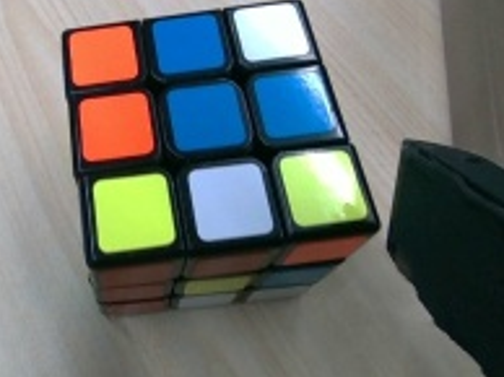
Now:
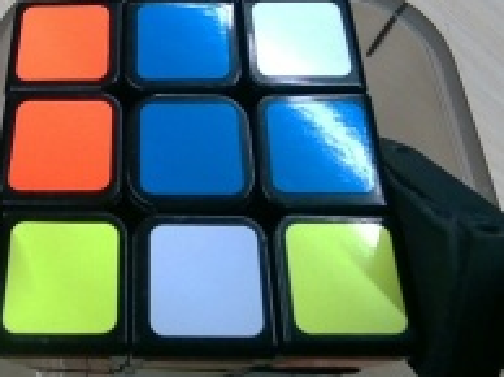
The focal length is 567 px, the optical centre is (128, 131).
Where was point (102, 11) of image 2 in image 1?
moved
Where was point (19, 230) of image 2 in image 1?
moved
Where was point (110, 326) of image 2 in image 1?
moved
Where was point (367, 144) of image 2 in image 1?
moved
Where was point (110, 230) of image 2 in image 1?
moved
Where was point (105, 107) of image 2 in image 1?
moved
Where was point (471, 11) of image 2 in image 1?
out of view
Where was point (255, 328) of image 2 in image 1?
moved
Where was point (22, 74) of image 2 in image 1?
moved
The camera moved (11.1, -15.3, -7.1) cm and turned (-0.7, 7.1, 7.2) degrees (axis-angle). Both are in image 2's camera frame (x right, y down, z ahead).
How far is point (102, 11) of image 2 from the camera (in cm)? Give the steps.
Same point in image 1: it moved, so can't triangulate
Estimated depth ≈ 9.0 cm
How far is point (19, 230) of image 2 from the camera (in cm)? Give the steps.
Same point in image 1: it moved, so can't triangulate
Estimated depth ≈ 7.6 cm
